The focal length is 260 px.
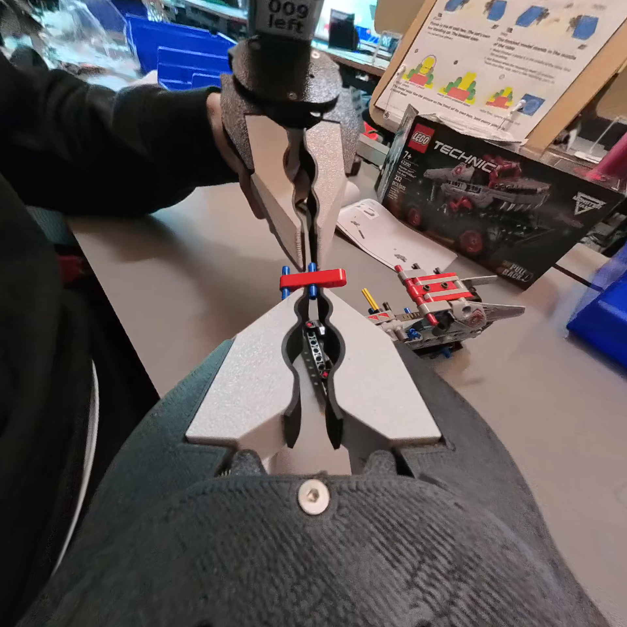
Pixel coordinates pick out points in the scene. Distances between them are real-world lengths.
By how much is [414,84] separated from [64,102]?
538mm

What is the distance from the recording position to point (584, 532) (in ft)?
0.608

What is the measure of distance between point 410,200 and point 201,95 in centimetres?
32.3

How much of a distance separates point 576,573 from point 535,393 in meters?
0.137

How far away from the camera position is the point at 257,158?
0.525ft

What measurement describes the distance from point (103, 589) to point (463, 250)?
1.566 feet

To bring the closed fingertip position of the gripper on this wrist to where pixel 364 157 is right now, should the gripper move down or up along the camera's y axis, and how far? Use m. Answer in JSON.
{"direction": "up", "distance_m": 0.366}

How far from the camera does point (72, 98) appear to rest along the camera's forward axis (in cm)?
25.3

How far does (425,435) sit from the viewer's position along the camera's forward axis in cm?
6.4

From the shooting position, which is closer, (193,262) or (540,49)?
(193,262)

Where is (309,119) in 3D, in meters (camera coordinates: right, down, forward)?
(-0.003, -0.134, 0.182)

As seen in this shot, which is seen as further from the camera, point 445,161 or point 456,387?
point 445,161

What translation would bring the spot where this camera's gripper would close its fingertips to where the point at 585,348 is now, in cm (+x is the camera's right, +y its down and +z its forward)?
(32.9, 5.7, 16.7)

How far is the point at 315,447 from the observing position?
0.191 m

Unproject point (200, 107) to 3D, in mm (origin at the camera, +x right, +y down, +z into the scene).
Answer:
(-102, -185, 237)

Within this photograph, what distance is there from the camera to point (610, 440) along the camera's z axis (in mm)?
239

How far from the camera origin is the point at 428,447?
0.062 m

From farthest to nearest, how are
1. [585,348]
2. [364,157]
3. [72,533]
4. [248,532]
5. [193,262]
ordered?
[364,157] → [585,348] → [193,262] → [72,533] → [248,532]

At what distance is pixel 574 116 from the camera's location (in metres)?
0.370

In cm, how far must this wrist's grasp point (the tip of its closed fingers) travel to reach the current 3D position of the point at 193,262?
20.0

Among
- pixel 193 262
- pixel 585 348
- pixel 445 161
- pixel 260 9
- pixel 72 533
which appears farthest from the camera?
pixel 445 161

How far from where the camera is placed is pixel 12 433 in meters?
0.155

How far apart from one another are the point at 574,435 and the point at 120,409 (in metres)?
0.406

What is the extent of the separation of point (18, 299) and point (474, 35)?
0.699m

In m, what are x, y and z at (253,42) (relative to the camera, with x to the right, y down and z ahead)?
(-0.039, -0.178, 0.173)

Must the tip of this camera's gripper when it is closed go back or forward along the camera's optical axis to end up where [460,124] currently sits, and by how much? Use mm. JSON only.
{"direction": "forward", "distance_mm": 222}

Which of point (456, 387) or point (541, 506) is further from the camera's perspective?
point (456, 387)
